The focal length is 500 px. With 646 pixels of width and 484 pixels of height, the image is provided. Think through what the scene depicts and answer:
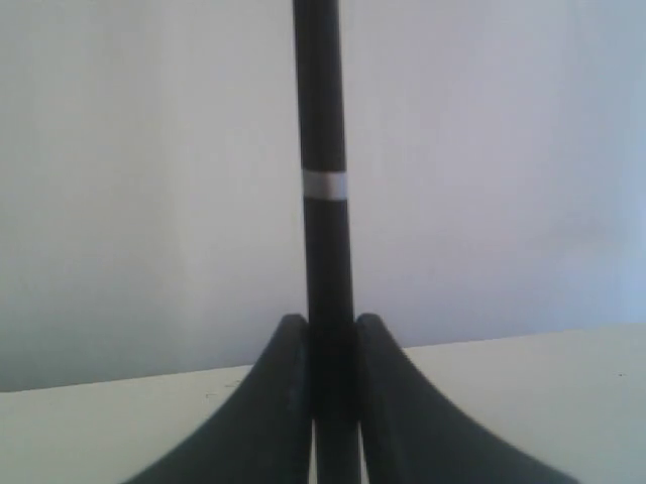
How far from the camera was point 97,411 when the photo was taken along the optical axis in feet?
1.711

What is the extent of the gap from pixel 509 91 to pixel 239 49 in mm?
283

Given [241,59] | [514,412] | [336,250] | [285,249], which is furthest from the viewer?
[285,249]

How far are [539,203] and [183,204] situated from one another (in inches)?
16.09

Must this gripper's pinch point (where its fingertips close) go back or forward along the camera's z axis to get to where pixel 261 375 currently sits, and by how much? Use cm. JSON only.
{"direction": "back", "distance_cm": 2.9}

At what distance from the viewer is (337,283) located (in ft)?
0.335

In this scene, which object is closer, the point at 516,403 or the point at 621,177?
the point at 516,403

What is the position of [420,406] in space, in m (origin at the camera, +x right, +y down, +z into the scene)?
(0.015, 0.029, 0.078)

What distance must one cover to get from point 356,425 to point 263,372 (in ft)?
0.091

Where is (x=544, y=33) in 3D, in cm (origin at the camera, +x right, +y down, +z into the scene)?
(22.2, -18.7, 50.2)

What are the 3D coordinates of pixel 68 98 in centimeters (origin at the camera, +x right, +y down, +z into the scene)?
(-26.8, -13.0, 53.1)

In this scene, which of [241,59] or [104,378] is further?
[104,378]

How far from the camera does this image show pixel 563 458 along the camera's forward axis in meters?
0.390

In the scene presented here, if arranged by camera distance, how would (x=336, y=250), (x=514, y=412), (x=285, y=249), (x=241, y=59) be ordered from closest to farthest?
(x=336, y=250), (x=514, y=412), (x=241, y=59), (x=285, y=249)

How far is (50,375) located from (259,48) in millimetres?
512

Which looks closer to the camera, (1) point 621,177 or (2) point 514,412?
(2) point 514,412

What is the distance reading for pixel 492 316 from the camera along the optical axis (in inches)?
24.77

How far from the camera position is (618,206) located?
574 mm

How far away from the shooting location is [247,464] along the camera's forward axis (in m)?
0.064

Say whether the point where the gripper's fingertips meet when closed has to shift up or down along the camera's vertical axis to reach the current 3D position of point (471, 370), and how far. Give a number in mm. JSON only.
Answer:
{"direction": "down", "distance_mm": 113}

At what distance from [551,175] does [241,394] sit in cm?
55.2

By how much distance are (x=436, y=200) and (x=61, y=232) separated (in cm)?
44.1

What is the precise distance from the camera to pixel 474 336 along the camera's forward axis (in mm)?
640

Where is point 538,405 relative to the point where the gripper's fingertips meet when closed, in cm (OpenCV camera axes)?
(18.8, 12.9, 32.0)

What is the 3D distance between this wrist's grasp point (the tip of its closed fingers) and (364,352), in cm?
2.5

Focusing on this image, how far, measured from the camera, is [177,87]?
525 millimetres

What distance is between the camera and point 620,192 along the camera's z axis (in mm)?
567
